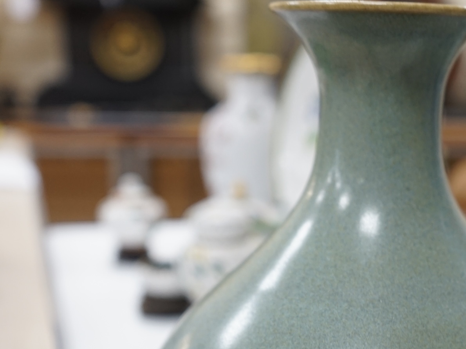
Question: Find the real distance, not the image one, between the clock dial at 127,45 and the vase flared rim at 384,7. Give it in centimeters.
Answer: Roughly 190.8 cm.

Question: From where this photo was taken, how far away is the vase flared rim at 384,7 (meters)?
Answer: Roughly 0.484 m.

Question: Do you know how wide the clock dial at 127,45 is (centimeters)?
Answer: Roughly 12.8 cm.

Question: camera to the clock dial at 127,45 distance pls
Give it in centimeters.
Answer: Roughly 231.1 cm.

